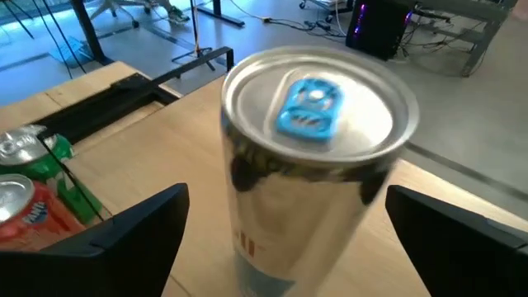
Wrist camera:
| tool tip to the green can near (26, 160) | 276 millimeters |
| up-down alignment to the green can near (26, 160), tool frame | down by 43 millimeters |
